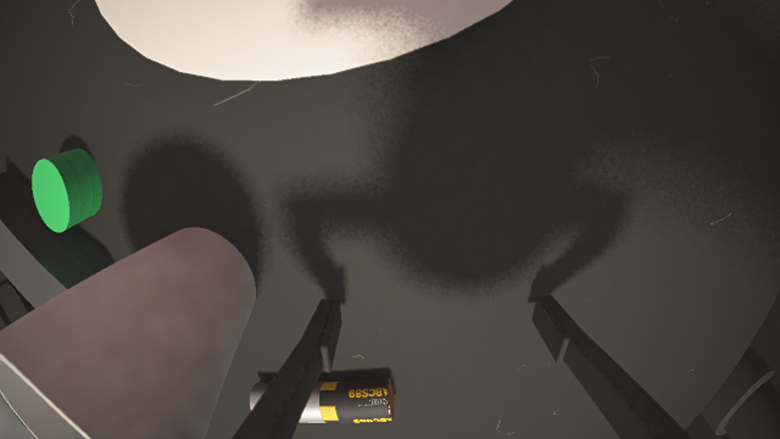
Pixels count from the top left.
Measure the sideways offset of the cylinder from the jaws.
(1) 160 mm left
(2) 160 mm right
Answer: (1) 160 mm left
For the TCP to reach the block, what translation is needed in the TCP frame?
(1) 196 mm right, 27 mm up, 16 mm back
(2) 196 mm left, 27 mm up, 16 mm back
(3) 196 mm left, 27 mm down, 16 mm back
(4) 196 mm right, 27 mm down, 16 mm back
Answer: (2) 196 mm left, 27 mm up, 16 mm back
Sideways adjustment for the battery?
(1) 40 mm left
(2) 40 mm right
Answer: (1) 40 mm left
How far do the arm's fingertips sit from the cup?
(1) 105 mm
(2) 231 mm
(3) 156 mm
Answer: (1) 105 mm
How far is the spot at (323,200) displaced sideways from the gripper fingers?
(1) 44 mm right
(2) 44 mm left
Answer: (2) 44 mm left
